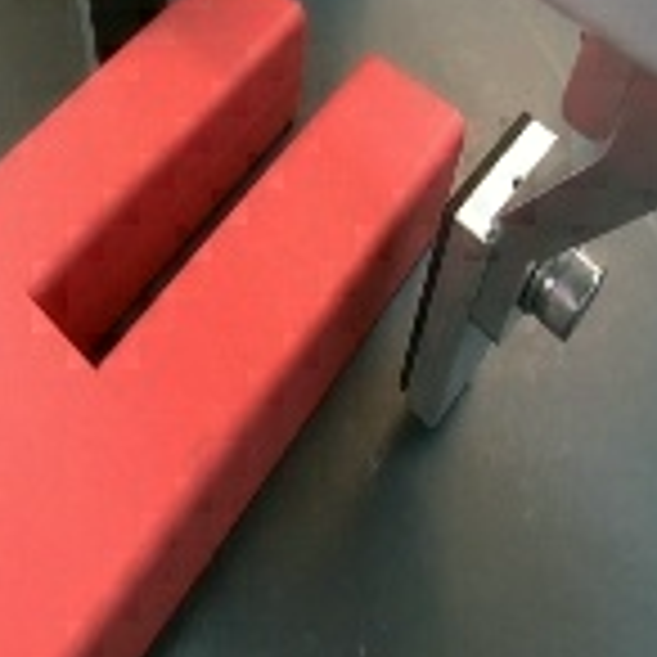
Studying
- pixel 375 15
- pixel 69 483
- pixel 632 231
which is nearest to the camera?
pixel 69 483

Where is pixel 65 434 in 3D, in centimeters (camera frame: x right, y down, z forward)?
(-4.0, 1.2, 10.3)

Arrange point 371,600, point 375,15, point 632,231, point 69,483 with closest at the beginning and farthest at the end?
point 69,483 → point 371,600 → point 632,231 → point 375,15

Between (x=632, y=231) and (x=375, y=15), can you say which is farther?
(x=375, y=15)

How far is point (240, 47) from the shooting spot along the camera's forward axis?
14.4 centimetres

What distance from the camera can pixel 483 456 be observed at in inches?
5.32

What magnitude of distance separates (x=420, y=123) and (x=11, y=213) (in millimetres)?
78

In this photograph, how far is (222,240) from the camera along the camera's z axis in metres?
0.12

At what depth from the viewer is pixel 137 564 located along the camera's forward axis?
0.320 feet

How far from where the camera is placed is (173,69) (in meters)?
0.14

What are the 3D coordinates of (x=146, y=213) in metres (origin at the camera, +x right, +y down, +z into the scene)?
(-0.035, -0.017, 0.133)

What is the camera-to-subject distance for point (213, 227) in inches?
6.13

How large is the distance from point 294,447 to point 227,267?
2.9 cm

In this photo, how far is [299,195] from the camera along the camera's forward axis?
0.13 meters

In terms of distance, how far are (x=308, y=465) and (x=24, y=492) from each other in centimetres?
5.2

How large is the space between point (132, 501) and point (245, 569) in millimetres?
28

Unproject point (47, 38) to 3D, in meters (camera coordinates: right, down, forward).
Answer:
(-0.072, -0.056, 0.173)

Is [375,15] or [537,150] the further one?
[375,15]

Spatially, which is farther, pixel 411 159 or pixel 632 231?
pixel 632 231

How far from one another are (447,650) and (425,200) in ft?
0.20

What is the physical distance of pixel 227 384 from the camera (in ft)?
0.36

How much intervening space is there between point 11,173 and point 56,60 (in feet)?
0.18

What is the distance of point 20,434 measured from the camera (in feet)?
0.33
